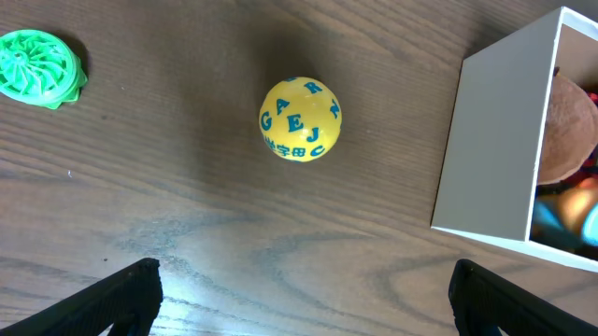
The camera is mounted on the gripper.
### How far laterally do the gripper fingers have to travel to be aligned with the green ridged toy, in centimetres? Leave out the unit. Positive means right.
-18.0

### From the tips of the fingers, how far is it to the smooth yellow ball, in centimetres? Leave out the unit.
13.9

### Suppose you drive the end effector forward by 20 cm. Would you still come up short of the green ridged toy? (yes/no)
No.

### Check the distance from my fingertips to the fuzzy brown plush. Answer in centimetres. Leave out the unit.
28.8

